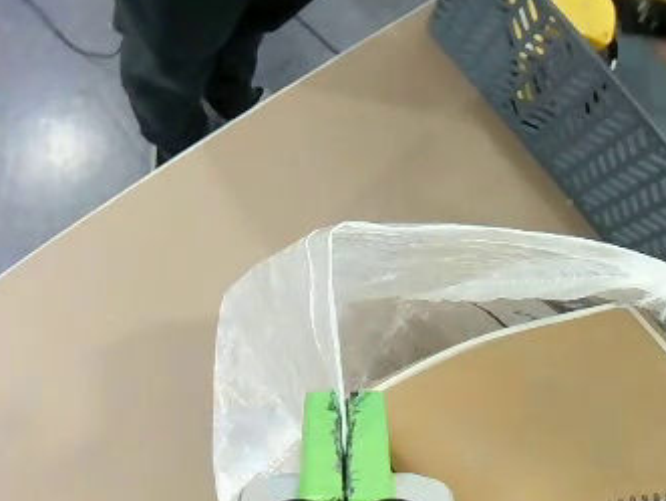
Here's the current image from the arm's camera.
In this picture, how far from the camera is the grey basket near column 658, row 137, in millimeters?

390 millimeters

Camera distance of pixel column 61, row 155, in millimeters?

1313 millimeters

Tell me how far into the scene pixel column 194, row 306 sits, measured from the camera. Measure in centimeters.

42.9 centimeters

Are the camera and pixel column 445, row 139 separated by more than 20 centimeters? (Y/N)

Y

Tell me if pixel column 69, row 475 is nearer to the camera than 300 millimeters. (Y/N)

N

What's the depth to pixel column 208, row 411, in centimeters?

41.7 centimeters

